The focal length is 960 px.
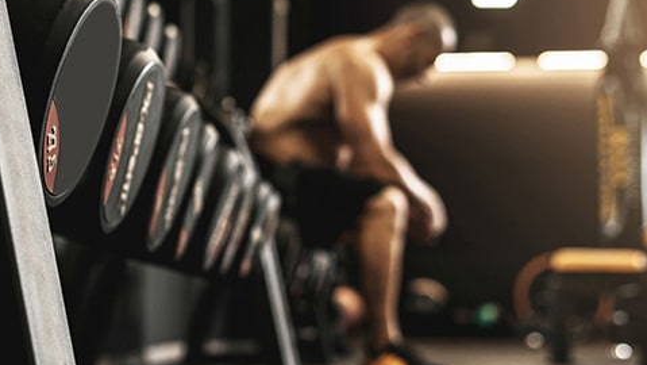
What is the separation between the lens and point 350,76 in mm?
3382

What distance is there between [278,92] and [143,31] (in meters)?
1.84

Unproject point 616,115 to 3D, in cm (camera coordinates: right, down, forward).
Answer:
(134, -31, 445)

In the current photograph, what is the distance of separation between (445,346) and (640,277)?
345cm

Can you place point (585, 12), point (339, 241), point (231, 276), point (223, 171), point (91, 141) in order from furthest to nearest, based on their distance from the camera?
point (585, 12)
point (339, 241)
point (231, 276)
point (223, 171)
point (91, 141)

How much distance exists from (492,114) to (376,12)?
1431 millimetres

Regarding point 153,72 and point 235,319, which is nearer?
point 153,72

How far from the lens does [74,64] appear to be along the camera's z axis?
32.2 inches

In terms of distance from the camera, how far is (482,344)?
7461 mm

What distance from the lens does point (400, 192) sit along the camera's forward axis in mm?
3341

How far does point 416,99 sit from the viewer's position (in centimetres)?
880

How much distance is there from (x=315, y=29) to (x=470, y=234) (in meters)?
2.29

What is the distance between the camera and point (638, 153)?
13.3 feet

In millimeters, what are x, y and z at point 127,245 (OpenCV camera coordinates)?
(-276, 88, 1345)

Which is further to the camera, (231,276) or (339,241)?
(339,241)

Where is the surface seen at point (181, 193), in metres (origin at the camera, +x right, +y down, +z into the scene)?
(-0.22, 0.02, 1.45)

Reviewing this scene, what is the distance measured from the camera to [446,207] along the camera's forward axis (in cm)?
863

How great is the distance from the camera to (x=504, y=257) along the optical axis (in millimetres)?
8552

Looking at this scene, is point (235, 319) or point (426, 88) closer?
point (235, 319)

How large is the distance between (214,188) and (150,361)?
2798 millimetres

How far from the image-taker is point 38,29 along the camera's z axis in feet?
2.48

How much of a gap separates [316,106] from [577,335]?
4.67 meters

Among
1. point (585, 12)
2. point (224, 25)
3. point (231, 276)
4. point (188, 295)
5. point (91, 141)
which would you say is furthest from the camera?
point (585, 12)
